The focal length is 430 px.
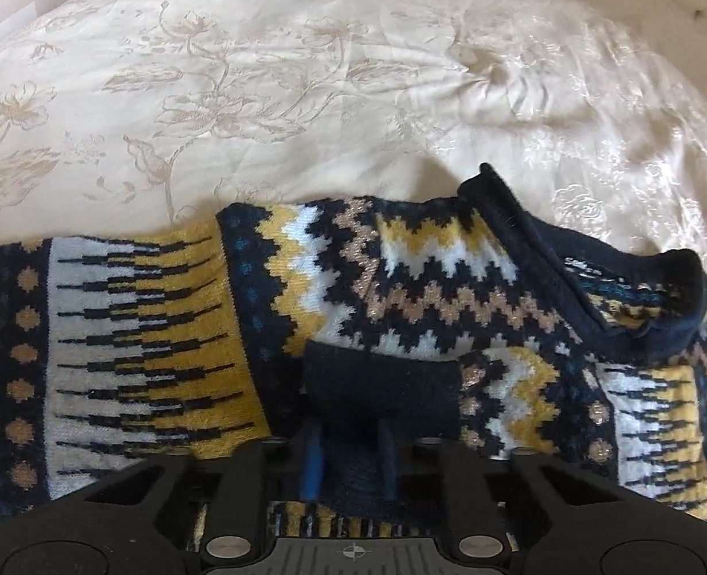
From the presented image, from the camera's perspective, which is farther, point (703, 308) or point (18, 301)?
point (703, 308)

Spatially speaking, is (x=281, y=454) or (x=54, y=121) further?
(x=54, y=121)

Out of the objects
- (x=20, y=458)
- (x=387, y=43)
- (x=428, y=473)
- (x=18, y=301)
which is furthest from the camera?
(x=387, y=43)

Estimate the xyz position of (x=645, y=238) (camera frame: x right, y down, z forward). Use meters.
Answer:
(0.220, -0.042, 0.266)

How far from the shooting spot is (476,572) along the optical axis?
0.168ft

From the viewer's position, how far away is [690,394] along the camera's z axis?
188mm

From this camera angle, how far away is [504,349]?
18.4 centimetres

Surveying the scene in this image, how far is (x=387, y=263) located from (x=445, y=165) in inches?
3.68

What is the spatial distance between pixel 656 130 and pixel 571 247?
33.0 centimetres

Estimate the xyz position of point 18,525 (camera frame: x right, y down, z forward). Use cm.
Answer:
(-6.1, 4.1, 4.9)

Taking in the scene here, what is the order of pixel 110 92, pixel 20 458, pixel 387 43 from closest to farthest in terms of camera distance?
pixel 20 458, pixel 110 92, pixel 387 43

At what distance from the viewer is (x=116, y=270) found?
16.8 centimetres

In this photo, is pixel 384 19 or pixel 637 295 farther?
pixel 384 19

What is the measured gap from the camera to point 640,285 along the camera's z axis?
0.770 feet

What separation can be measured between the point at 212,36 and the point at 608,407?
0.39 m

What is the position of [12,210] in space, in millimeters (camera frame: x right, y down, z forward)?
(-185, -47, 175)

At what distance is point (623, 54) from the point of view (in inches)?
21.18

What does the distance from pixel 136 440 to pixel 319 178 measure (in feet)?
0.53

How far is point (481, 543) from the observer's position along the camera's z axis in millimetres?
58

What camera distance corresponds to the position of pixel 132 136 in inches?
8.77

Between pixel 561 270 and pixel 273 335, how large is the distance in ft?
0.49

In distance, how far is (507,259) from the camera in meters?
0.21

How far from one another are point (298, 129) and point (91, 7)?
325mm
